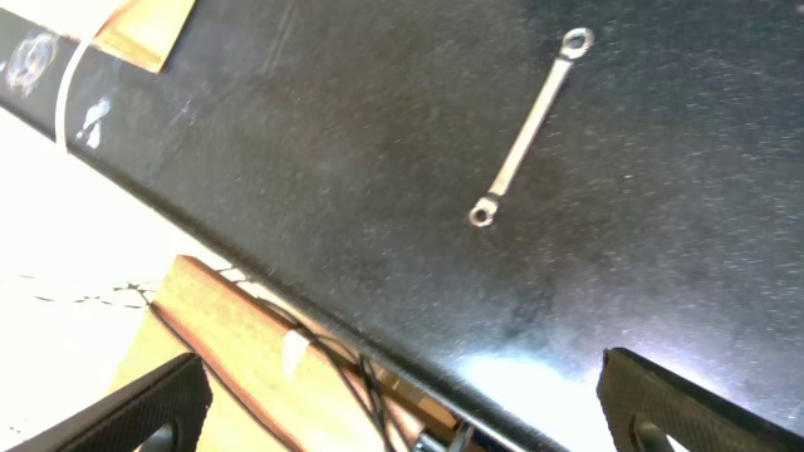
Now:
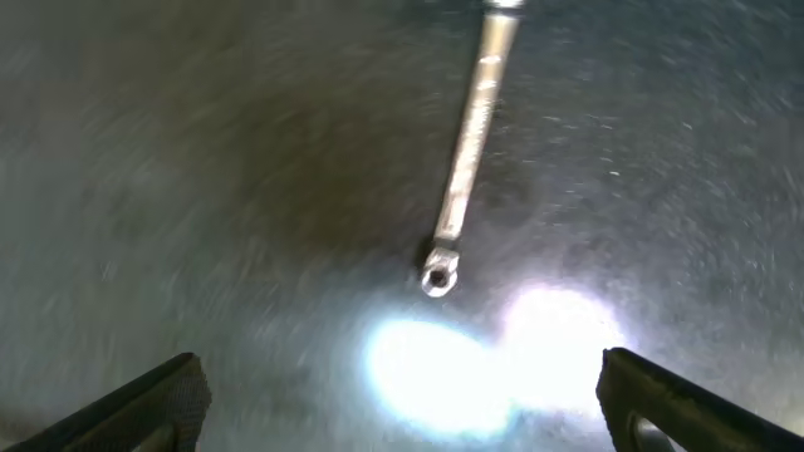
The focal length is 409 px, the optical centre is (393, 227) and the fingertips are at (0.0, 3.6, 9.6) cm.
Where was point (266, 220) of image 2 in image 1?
[391, 163]
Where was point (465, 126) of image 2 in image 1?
[524, 126]
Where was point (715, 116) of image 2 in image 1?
[719, 149]
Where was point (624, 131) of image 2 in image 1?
[642, 149]
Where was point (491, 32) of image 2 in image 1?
[556, 71]
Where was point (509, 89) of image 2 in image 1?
[563, 109]
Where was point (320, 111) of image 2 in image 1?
[438, 105]
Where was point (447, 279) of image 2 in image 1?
[486, 217]
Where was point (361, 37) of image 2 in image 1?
[474, 65]
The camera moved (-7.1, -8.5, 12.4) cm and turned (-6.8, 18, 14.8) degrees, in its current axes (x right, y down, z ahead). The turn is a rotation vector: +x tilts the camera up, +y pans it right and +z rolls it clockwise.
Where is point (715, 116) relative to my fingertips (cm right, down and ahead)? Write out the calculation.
In image 1: (719, 149)
Lens distortion: small
Corrected for the turn = (719, 149) rotated by (6.8, -18, -14.8) degrees = (524, 58)
Disparity in x = 524 - 715 = -191 px
Pixels from centre = 524 - 393 = 131 px
Depth = (focal length * move right - pixels from centre * move ahead) / disparity = (409 * (-7.1) - 131 * 12.4) / (-191) = (-2903.9 - 1624.4) / (-191) = -4528.3 / (-191) = 23.7 cm
Right of the camera: about 19.0 cm
Down from the camera: about -6.5 cm
From the fingertips = (right, down, depth) - fingertips = (19.0, -6.5, 23.7) - (0.0, 3.6, 9.6) = (19.0, -10.1, 14.1) cm
Between the fingers? no
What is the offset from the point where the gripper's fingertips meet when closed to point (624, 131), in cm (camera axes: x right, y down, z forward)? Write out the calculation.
In image 1: (642, 149)
Lens distortion: small
Corrected for the turn = (642, 149) rotated by (6.8, -18, -14.8) degrees = (466, 69)
Disparity in x = 466 - 624 = -158 px
Pixels from centre = 466 - 393 = 73 px
Depth = (focal length * move right - pixels from centre * move ahead) / disparity = (409 * (-7.1) - 73 * 12.4) / (-158) = (-2903.9 - 905.2) / (-158) = -3809.1 / (-158) = 24.1 cm
Right of the camera: about 13.8 cm
Down from the camera: about -5.7 cm
From the fingertips = (right, down, depth) - fingertips = (13.8, -5.7, 24.1) - (0.0, 3.6, 9.6) = (13.8, -9.3, 14.5) cm
Between the fingers? no
